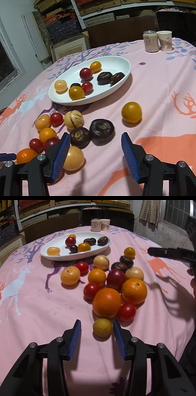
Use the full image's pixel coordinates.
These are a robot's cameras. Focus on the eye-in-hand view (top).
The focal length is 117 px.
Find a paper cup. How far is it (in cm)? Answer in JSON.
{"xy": [164, 40], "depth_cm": 36.7}
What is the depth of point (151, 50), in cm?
41.4
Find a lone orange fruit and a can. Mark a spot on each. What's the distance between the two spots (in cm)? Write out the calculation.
Lone orange fruit: at (132, 112), depth ≈ 18.6 cm
Can: at (151, 41), depth ≈ 38.9 cm
Difference across the image ≈ 31.8 cm
Depth difference = 38.9 - 18.6 = 20.3 cm
Distance = √(difference across the image² + depth difference²) = √(31.8² + 20.3²) = 37.7 cm
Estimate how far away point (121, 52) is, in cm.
49.6
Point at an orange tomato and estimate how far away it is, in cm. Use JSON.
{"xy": [76, 93], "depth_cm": 27.3}
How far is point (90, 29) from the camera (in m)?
1.233
